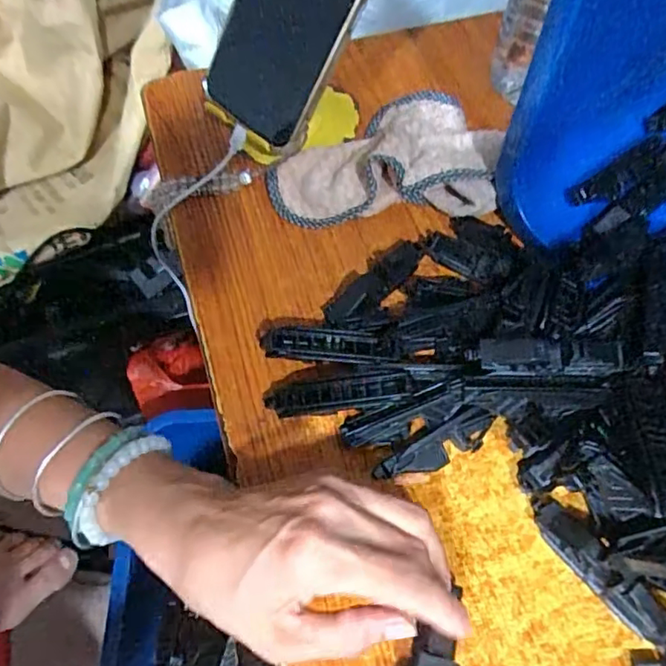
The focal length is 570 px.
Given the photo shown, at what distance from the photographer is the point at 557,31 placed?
0.915 feet

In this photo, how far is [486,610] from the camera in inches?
10.87

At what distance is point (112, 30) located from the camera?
0.819 meters

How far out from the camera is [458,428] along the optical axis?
302 millimetres

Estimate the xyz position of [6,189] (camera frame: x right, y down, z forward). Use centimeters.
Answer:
(-43.0, -18.9, 75.4)

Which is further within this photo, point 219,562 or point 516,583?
point 516,583

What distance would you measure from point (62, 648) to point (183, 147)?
70.1cm

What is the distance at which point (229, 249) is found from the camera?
0.375 meters

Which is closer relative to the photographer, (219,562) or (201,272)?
(219,562)

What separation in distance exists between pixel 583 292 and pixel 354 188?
0.520ft

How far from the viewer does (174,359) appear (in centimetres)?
79.5

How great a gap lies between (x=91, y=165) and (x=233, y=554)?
0.697m

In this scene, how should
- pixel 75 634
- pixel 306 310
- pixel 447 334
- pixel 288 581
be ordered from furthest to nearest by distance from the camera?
pixel 75 634, pixel 306 310, pixel 447 334, pixel 288 581

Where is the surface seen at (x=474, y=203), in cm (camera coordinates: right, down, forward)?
(9.2, -8.4, 37.2)

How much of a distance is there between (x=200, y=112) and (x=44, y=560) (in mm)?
384

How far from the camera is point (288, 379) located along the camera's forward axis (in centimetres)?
32.9

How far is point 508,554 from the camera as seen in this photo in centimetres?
28.8

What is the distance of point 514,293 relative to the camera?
0.325 m

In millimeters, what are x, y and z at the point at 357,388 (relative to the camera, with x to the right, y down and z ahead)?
(13, 30, 310)

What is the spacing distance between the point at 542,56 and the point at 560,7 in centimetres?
2.4

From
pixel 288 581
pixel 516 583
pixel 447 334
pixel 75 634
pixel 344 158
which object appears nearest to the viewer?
pixel 288 581

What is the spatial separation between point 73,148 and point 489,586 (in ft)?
2.445

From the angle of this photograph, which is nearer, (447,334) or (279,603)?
(279,603)
